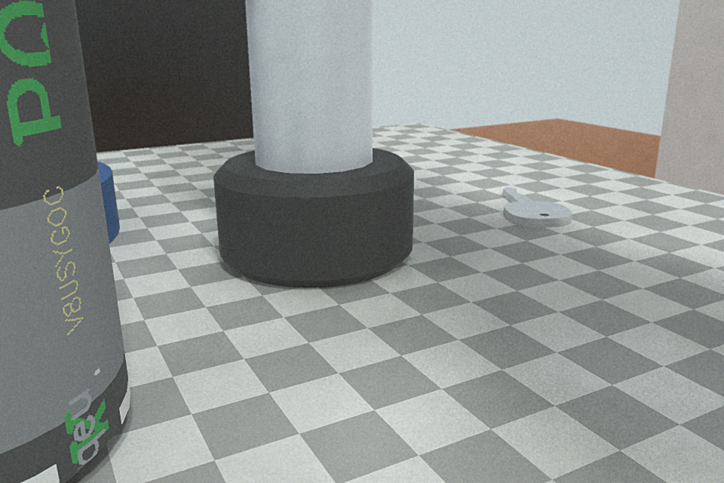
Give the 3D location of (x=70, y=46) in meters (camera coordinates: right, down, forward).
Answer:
(-0.048, -0.032, 0.107)

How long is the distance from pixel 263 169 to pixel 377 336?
0.072 meters

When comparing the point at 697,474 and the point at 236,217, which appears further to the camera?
the point at 236,217

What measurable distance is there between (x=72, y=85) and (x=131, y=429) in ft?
0.235

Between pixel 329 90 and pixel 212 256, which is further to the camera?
pixel 212 256

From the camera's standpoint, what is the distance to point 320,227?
197 millimetres

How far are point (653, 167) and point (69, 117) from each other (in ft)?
14.706

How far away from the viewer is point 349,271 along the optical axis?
20.4 centimetres

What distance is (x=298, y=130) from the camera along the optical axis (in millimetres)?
203

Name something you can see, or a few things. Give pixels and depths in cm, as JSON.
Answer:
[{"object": "key", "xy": [534, 211], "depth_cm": 27.4}]

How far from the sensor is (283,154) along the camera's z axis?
0.677 feet

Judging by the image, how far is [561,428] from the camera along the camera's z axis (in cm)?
13.6

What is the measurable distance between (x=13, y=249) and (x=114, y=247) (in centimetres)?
15.5

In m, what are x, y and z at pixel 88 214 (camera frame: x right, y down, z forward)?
(-0.048, -0.005, 0.113)

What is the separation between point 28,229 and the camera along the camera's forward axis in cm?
10.0

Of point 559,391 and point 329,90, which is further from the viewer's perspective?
point 329,90

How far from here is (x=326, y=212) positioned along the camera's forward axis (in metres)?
0.196

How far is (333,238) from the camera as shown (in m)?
0.199
